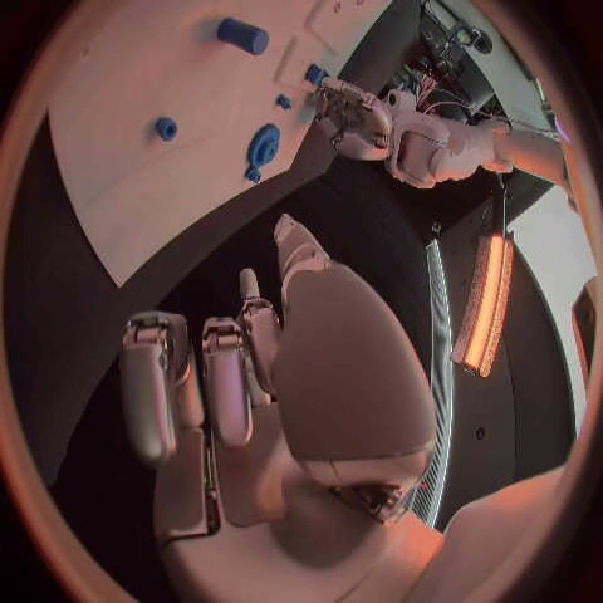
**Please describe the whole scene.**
A round, fisheye view shows a large robot hand in the foreground and a second robot hand reaching over a pale table. Several blue parts lie on the table, and the floor below is dark. A glowing orange strip stands out on the right.

**Report the depth value at point (248, 143). Give it in centimetres. Digits only.**
19.2

**Estimate how far from the lens point (248, 127) is. Give it in centimetres. Digits only.**
16.7

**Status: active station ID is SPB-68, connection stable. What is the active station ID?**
The active station ID is SPB-68.

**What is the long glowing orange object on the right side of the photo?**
A lit strip, possibly a light

**The gear near (264, 145) — depth? Give it in centimetres. Digits only.**
20.6

**depth from camera for point (261, 126)
Give it in centimetres. Digits only.**
18.5

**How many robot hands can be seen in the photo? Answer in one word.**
Two

